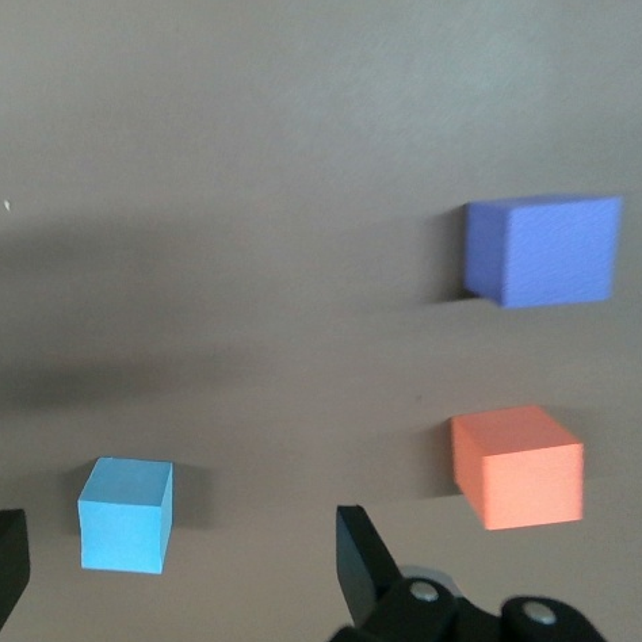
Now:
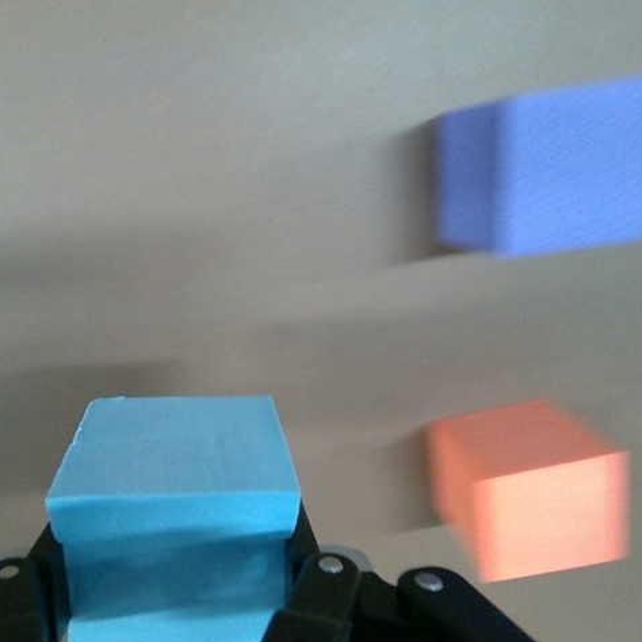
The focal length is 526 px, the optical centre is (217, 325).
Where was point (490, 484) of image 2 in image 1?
[488, 460]
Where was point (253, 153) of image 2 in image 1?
[335, 222]
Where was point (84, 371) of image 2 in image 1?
[203, 365]
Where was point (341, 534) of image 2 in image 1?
[379, 497]
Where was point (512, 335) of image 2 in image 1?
[514, 357]
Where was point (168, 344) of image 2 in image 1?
[264, 350]
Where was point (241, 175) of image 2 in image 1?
[326, 236]
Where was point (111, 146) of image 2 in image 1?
[238, 213]
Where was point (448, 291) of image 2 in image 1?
[468, 324]
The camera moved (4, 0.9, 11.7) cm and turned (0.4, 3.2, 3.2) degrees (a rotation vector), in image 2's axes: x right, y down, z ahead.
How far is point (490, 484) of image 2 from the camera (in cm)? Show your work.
In image 1: (488, 460)
Lens distortion: small
With the camera's turn undone = (488, 460) rotated by (-0.4, -3.2, -3.2) degrees = (459, 446)
Shift in y = 446 − 484 = -38 px
Pixels from centre = 446 − 325 = 121 px
Depth = (focal length × move down − pixels from centre × move ahead) / shift = (526 × 0.9 − 121 × 11.7) / (-38) = (473.4 − 1415.7) / (-38) = -942.3 / (-38) = 24.8 cm
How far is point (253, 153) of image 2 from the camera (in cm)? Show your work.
In image 1: (335, 222)
Lens distortion: small
With the camera's turn undone = (335, 222) rotated by (-0.4, -3.2, -3.2) degrees = (299, 221)
Shift in y = 221 − 153 = 68 px
Pixels from centre = 221 − 325 = -104 px
Depth = (focal length × move down − pixels from centre × move ahead) / shift = (526 × 0.9 − (-104) × 11.7) / 68 = (473.4 − (-1216.8)) / 68 = 1690.2 / 68 = 24.9 cm
